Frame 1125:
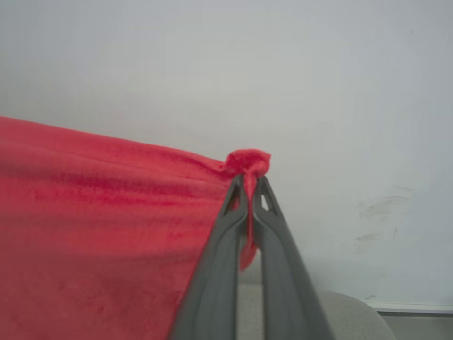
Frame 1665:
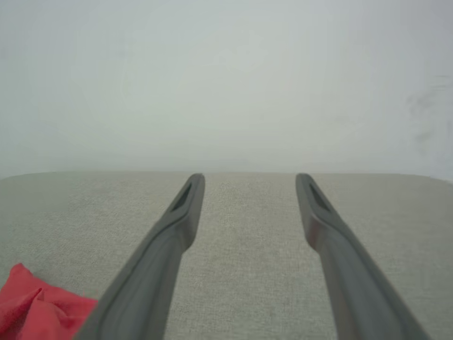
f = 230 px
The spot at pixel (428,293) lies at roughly 22.1 cm from the camera.
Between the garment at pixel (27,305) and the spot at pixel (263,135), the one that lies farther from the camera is the spot at pixel (263,135).
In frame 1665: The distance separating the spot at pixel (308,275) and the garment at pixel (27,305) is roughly 30.3 cm.
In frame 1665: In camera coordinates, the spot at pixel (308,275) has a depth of 25.9 cm.
